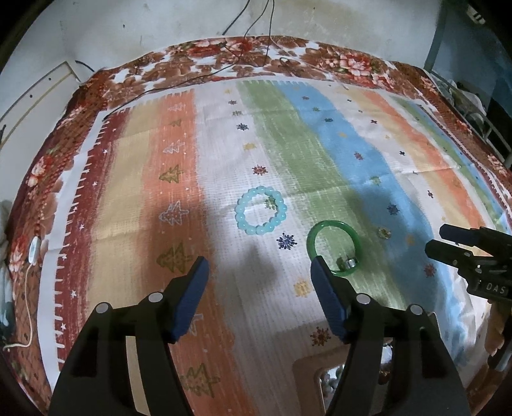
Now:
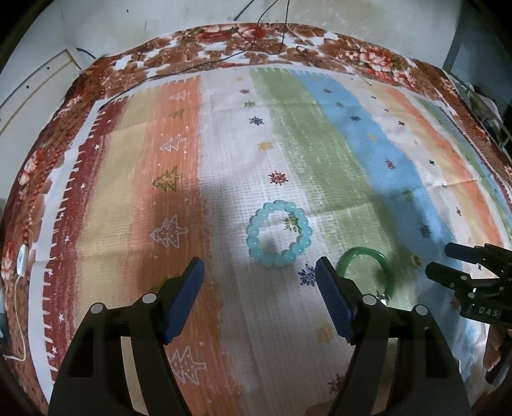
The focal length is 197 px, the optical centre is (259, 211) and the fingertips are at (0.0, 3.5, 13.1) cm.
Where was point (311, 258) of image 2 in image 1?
[286, 229]
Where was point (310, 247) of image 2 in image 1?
[286, 220]
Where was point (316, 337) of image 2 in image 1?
[294, 291]
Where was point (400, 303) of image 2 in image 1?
[371, 266]
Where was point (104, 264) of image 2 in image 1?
[117, 243]
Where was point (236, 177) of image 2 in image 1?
[226, 170]
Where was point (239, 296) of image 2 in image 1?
[230, 258]
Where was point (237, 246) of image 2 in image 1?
[227, 221]
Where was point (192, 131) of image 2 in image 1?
[190, 136]
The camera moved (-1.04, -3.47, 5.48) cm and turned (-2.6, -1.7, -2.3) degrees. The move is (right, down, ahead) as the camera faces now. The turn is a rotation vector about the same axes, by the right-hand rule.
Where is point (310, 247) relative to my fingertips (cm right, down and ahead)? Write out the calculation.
Same point in image 1: (286, 220)
Lens distortion: small
Corrected for the turn = (286, 220) rotated by (2.6, 1.7, 2.3) degrees = (292, 212)
Parallax in y = 212 - 247 = -35 px
Pixels from centre = 212 - 211 = 1 px
Depth = (focal length * move down - pixels from centre * move ahead) / parallax = (197 * (-3.47) - 1 * 5.48) / (-35) = (-683.59 - 5.48) / (-35) = -689.07 / (-35) = 19.7 cm
Right of the camera: about 5.4 cm
Down from the camera: about 3.8 cm
From the fingertips = (right, down, depth) - fingertips = (5.4, 3.8, 19.7) - (0.0, 3.5, 13.1) = (5.4, 0.3, 6.6) cm
Between the fingers? no
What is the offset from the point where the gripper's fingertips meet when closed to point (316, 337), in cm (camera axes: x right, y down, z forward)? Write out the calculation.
Same point in image 1: (294, 291)
Lens distortion: too large to triangulate
Depth: about 14.7 cm
Right of the camera: about 5.2 cm
Down from the camera: about 11.4 cm
From the fingertips = (right, down, depth) - fingertips = (5.2, 11.4, 14.7) - (0.0, 3.5, 13.1) = (5.2, 7.9, 1.6) cm
Between the fingers? no
